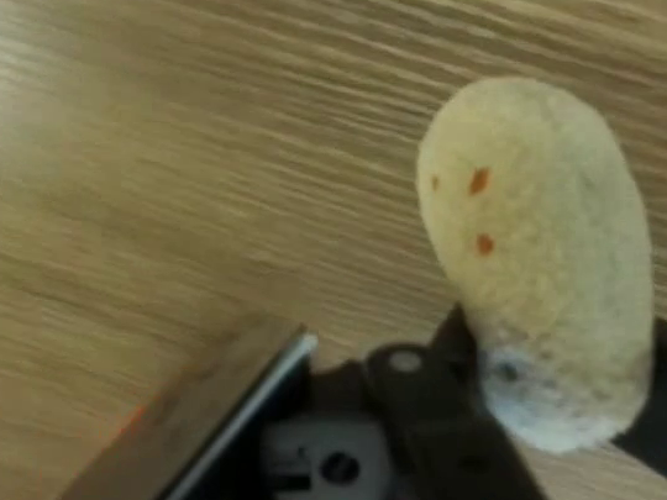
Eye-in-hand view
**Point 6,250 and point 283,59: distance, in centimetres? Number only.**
11.1

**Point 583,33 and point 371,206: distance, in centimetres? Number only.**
7.3

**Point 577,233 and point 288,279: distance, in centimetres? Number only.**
14.1

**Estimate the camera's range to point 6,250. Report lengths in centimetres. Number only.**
28.9

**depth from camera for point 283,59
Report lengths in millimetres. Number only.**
244

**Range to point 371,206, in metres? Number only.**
0.250

